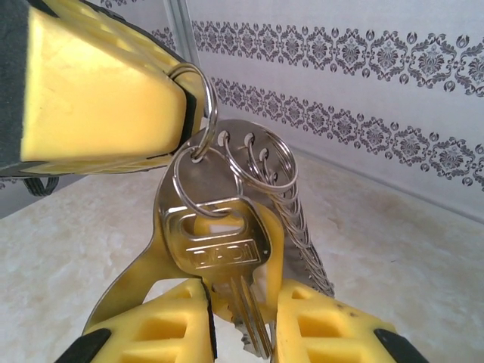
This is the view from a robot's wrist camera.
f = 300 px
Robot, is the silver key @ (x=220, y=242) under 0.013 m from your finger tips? no
